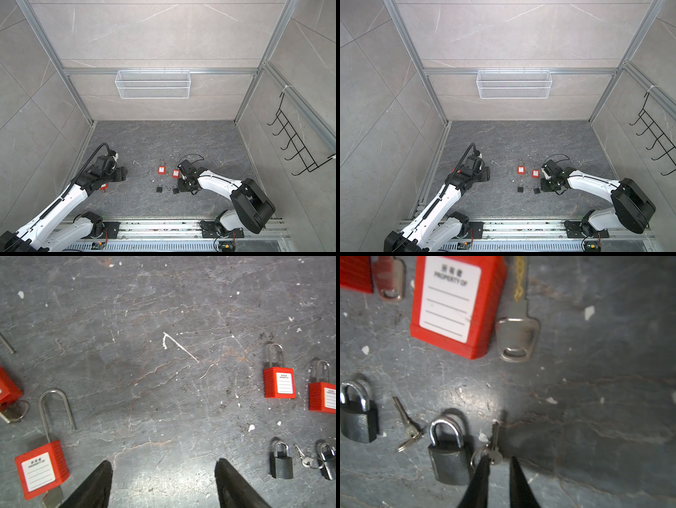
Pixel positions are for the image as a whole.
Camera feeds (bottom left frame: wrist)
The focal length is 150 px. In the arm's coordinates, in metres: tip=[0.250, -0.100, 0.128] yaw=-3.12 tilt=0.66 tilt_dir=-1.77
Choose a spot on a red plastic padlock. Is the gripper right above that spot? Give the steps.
Red plastic padlock: at (41, 470)
Going straight down, the gripper lands at: (147, 439)
Offset right in the picture ~ -0.120 m
Offset up in the picture ~ -0.023 m
Picture right, in the arm's axes = (cos(yaw), sin(yaw)) = (cos(-3.12), sin(-3.12)) = (-1.000, -0.022)
Picture up, in the arm's axes = (-sin(yaw), cos(yaw)) = (0.022, -1.000)
Move = offset right * picture right + offset up * picture up = -0.120 * (-1.000, -0.022) + (-0.023) * (0.022, -1.000) = (0.119, 0.026) m
Target = tip + move = (0.250, -0.100) + (0.119, 0.026) = (0.369, -0.074) m
Distance to move = sqrt(0.119**2 + 0.026**2) = 0.122 m
Lined up (within 0.02 m)? 0.122 >= 0.02, so no
